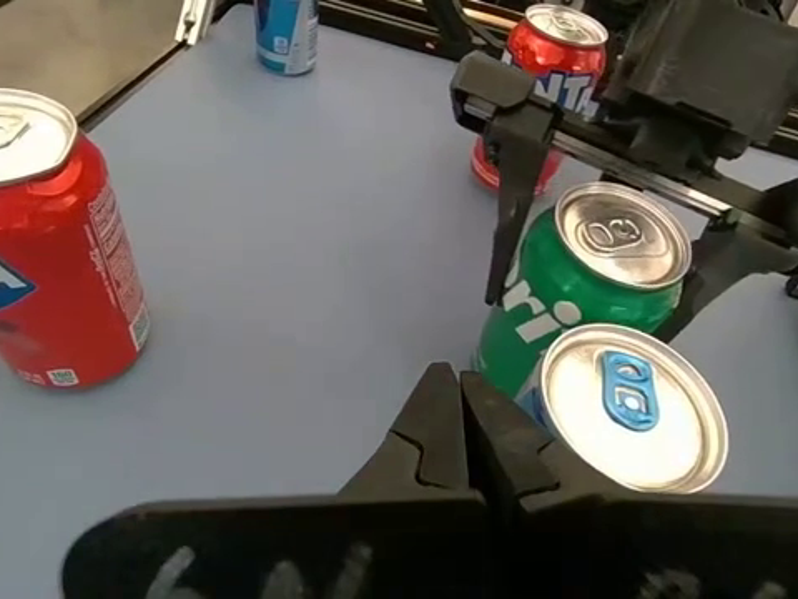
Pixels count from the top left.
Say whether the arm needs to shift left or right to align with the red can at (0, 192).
left
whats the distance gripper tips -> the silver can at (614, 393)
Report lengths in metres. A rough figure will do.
0.06
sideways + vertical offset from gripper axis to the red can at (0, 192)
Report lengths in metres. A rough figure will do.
0.14 to the left and 0.03 up
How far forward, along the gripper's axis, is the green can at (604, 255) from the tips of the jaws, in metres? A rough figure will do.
0.10
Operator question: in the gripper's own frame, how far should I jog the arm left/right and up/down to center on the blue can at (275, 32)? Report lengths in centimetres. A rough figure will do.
12 to the left and 11 up
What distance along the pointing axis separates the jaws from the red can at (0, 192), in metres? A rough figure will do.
0.08
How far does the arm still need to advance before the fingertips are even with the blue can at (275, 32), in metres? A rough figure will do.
0.40
